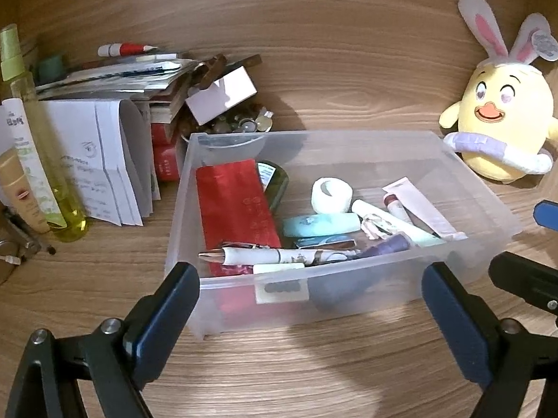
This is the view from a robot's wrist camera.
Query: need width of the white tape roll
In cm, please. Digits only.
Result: 4.0
